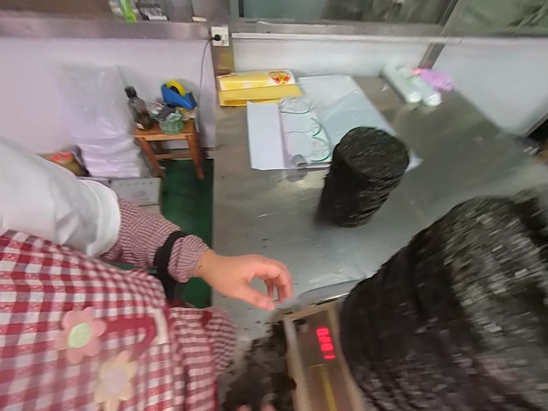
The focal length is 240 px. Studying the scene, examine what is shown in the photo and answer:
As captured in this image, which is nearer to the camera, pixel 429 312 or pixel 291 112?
pixel 429 312

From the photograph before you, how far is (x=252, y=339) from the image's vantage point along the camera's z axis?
638 mm

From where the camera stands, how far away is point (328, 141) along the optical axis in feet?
3.67

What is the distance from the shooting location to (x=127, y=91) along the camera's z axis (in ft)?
4.21

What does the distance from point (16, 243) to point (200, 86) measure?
1.51m

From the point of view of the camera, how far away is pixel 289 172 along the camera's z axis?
1019 millimetres

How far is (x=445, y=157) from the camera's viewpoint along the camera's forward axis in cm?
125.3

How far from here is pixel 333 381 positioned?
16.28 inches

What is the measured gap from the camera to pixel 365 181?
67.2 cm

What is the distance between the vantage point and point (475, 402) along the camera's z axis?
184mm

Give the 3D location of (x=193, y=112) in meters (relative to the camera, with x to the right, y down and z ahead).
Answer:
(-0.514, -0.592, 1.504)

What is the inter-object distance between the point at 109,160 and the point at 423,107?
2002mm

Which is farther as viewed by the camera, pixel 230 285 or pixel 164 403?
pixel 230 285

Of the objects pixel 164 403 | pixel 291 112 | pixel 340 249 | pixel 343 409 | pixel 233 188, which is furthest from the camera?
pixel 291 112

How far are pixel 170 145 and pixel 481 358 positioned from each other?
2.00 metres

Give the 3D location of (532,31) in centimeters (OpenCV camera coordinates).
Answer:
(183.0, -123.1, 166.8)

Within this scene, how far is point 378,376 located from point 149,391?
256 mm

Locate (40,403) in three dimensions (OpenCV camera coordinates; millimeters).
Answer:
(-159, 134, 160)

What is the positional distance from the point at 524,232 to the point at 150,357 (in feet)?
1.29

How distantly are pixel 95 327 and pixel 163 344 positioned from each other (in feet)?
0.26

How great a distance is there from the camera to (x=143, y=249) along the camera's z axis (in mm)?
371

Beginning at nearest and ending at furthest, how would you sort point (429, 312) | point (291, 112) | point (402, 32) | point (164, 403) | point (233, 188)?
point (429, 312)
point (164, 403)
point (233, 188)
point (291, 112)
point (402, 32)
